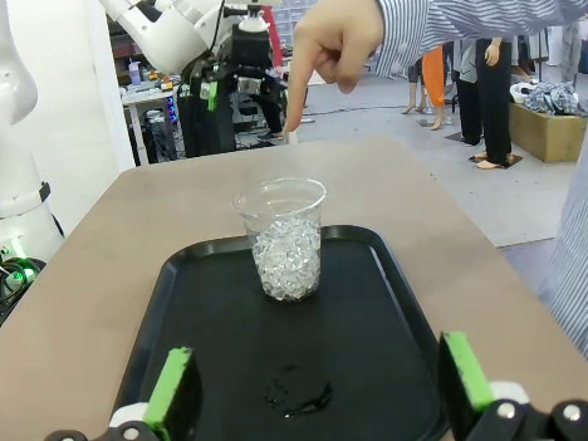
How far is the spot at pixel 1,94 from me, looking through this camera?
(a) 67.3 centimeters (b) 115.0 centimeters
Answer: a
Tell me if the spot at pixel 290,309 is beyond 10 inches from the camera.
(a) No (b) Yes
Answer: b
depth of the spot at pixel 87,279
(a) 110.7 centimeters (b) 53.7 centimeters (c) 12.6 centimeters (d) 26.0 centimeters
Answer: b
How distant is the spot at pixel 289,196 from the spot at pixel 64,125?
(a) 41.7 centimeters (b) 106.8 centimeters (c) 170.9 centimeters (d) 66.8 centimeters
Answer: c
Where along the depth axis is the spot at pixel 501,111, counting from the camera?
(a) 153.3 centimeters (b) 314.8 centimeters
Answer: b
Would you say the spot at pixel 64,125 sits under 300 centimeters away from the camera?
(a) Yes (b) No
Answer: a
